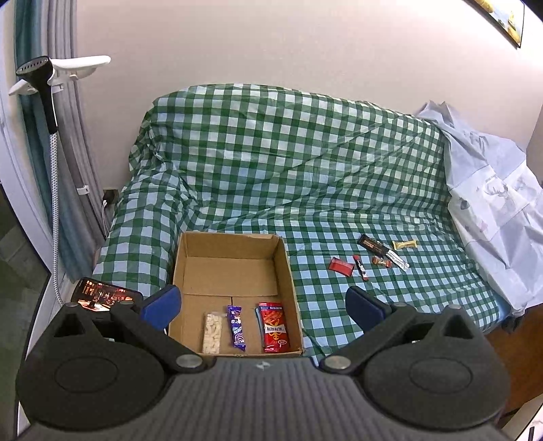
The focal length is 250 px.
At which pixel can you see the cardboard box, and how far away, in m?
(286,271), 0.637 m

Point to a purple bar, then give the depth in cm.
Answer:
(237,326), 56.4 cm

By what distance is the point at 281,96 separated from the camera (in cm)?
76.7

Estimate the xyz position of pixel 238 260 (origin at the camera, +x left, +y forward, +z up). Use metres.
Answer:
(0.077, 0.743, -0.100)

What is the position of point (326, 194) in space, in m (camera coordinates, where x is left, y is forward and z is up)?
(-0.236, 0.942, 0.124)

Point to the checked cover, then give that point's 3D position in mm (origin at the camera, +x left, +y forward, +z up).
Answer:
(272, 162), at (-26, 861, 222)

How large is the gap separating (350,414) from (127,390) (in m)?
0.050

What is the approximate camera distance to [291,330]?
55.5 centimetres

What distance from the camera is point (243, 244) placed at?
70.4 cm

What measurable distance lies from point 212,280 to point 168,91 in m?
0.707

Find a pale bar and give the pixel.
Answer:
(211,332)

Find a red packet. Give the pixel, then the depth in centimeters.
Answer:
(274, 327), 58.7 centimeters

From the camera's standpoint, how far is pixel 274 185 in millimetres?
897

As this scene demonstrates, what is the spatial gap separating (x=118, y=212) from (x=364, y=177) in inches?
34.33

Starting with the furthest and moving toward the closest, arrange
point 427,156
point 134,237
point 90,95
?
1. point 427,156
2. point 90,95
3. point 134,237

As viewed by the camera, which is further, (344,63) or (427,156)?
(427,156)

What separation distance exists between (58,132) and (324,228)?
99.5cm

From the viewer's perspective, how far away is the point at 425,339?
0.062m

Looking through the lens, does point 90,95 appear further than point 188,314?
Yes

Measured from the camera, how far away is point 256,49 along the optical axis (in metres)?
0.738

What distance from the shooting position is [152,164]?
0.797m

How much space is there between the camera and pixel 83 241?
2.835 ft
